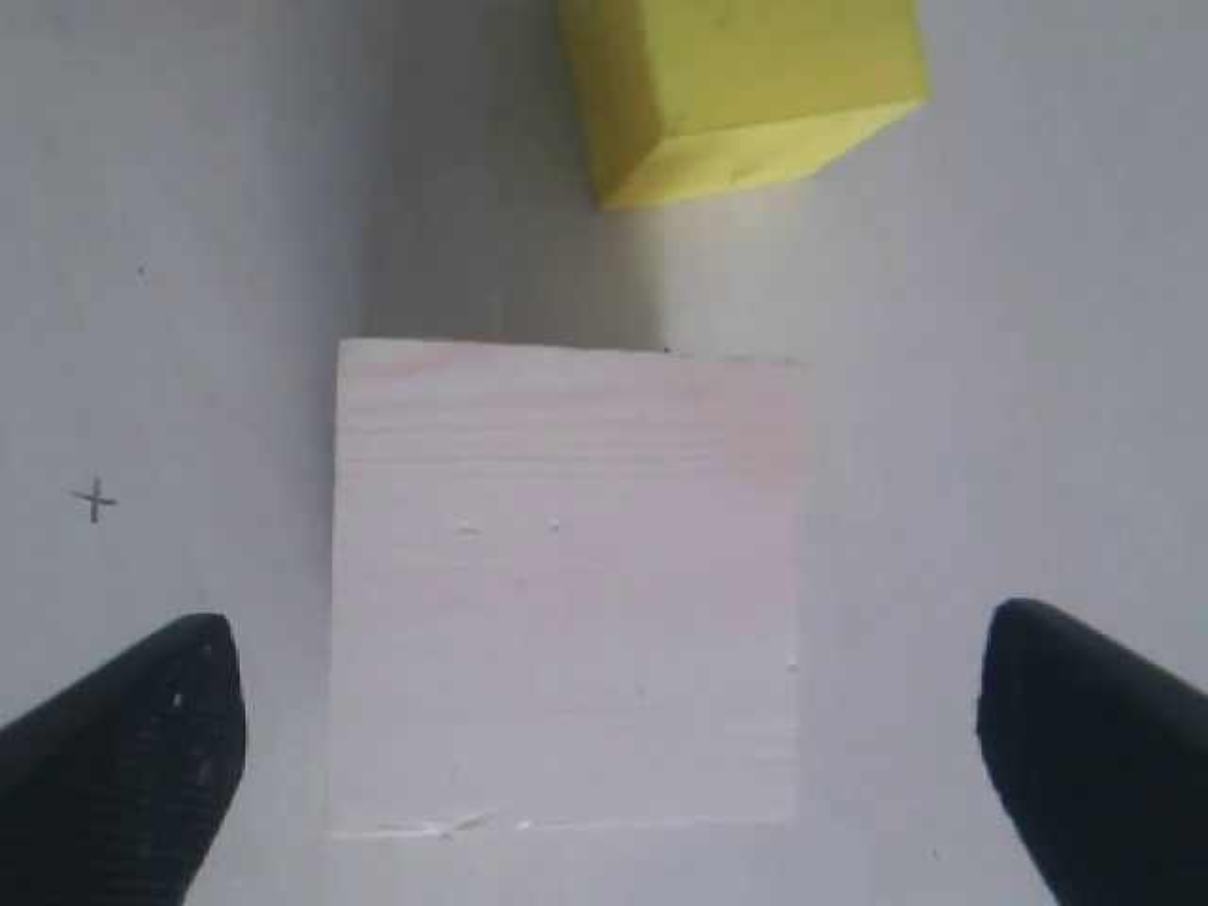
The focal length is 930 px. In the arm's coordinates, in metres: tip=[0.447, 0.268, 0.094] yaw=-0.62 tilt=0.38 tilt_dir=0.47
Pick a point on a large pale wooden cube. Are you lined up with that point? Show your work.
Large pale wooden cube: at (569, 576)
Spot straight below the gripper: (562, 604)
Error right in the image ≈ 0.002 m
Error up in the image ≈ 0.005 m
Image right, in the arm's axes = (cos(yaw), sin(yaw)) = (cos(-0.62), sin(-0.62)) = (0.814, -0.581)
Image up, in the arm's axes = (-sin(yaw), cos(yaw)) = (0.581, 0.814)
Move = error right × image right + error up × image up = 0.002 × (0.814, -0.581) + 0.005 × (0.581, 0.814) = (0.005, 0.003) m
Goal = tip + move = (0.447, 0.268) + (0.005, 0.003) = (0.452, 0.271) m
Distance to move = √(0.005² + 0.003²) = 0.006 m
Lined up (within 0.02 m)? 0.006 < 0.02, so yes
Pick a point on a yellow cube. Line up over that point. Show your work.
Yellow cube: at (706, 95)
Spot straight below the gripper: (562, 604)
Error right in the image ≈ 0.030 m
Error up in the image ≈ 0.097 m
Image right, in the arm's axes = (cos(yaw), sin(yaw)) = (cos(-0.62), sin(-0.62)) = (0.814, -0.581)
Image up, in the arm's axes = (-sin(yaw), cos(yaw)) = (0.581, 0.814)
Move = error right × image right + error up × image up = 0.030 × (0.814, -0.581) + 0.097 × (0.581, 0.814) = (0.081, 0.062) m
Goal = tip + move = (0.447, 0.268) + (0.081, 0.062) = (0.528, 0.330) m
Distance to move = √(0.081² + 0.062²) = 0.102 m
Lined up before the move (within 0.02 m)? 0.102 ≥ 0.02, so no
